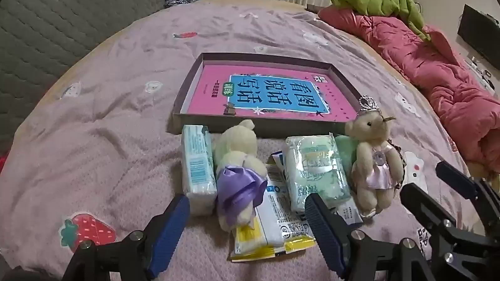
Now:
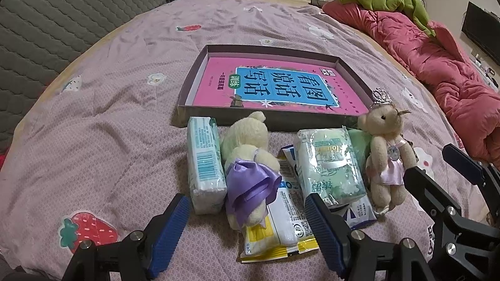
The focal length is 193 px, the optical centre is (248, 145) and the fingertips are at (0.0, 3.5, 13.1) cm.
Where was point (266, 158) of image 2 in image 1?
[254, 164]
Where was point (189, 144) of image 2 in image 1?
[183, 150]
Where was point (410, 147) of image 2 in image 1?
[397, 152]
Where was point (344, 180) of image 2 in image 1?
[329, 185]
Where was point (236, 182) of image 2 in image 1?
[225, 186]
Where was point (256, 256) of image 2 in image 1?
[245, 255]
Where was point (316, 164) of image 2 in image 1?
[302, 169]
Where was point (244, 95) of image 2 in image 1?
[237, 103]
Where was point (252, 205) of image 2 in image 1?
[240, 207]
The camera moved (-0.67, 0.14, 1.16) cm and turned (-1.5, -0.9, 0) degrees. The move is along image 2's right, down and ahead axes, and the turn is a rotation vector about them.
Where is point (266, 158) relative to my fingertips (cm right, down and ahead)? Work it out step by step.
Same point in image 1: (254, 164)
Lens distortion: small
With the camera's turn undone = (254, 164) rotated by (1.5, 0.9, 0) degrees = (257, 159)
Shift in x = 257 - 266 = -9 px, too small to triangulate
Estimated depth ≈ 15.7 cm
Right of the camera = (x - centre x) × depth / focal length = (266 - 248) × 15.7 / 193 = 1.5 cm
Down from the camera = (y - centre y) × depth / focal length = (158 - 145) × 15.7 / 193 = 1.1 cm
Offset = (right, down, depth) - fingertips = (1.5, 1.1, 15.7) - (0.0, 3.5, 13.1) = (1.5, -2.4, 2.6) cm
Would the fingertips close on that exact spot? no
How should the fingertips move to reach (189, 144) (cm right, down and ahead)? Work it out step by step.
Same point in image 1: (183, 150)
Lens distortion: small
With the camera's turn undone = (183, 150) rotated by (1.5, 0.9, 0) degrees = (186, 145)
Shift in x = 186 - 189 = -3 px, too small to triangulate
Estimated depth ≈ 15.9 cm
Right of the camera = (x - centre x) × depth / focal length = (189 - 248) × 15.9 / 193 = -4.9 cm
Down from the camera = (y - centre y) × depth / focal length = (144 - 145) × 15.9 / 193 = -0.1 cm
Offset = (right, down, depth) - fingertips = (-4.9, -0.1, 15.9) - (0.0, 3.5, 13.1) = (-4.9, -3.6, 2.8) cm
Would the fingertips close on that exact spot? no
